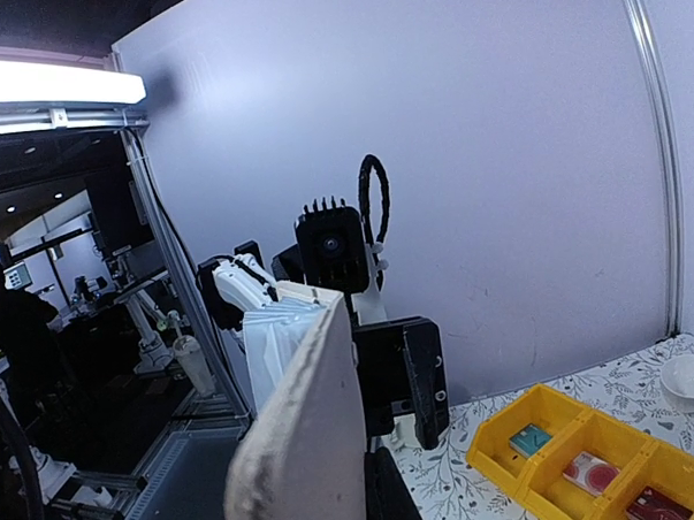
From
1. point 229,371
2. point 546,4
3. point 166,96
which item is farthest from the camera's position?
point 229,371

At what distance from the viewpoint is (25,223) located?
11.288 feet

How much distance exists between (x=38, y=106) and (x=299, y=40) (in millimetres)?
450

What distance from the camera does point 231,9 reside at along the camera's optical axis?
2.022 ft

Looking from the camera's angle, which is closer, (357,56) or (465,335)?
(357,56)

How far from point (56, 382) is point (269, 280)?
323.8 cm

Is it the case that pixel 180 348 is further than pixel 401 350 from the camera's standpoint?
Yes

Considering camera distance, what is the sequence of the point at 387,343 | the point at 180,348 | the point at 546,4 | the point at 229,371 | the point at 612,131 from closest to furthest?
the point at 387,343 < the point at 546,4 < the point at 612,131 < the point at 229,371 < the point at 180,348

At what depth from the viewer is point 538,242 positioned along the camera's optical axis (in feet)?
2.233

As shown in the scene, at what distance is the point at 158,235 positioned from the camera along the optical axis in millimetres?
745

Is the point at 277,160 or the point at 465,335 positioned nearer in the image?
the point at 277,160

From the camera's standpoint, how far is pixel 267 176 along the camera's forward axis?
708mm

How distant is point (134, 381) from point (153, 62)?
3.313 meters

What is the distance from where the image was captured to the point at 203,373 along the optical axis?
1.033 m

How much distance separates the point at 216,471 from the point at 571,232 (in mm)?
873

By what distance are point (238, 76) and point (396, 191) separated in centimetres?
36.5

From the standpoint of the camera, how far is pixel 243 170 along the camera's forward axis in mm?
710

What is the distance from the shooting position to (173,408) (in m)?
2.508

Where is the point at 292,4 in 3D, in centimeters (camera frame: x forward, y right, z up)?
(60.4, -10.0, 46.4)

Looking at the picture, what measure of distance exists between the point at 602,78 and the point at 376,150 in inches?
18.02

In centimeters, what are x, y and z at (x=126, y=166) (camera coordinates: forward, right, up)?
(81.4, -52.6, 22.3)

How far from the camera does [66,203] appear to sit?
3.920m

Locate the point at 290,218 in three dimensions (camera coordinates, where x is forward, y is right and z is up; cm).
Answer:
(72.5, -10.5, 7.8)
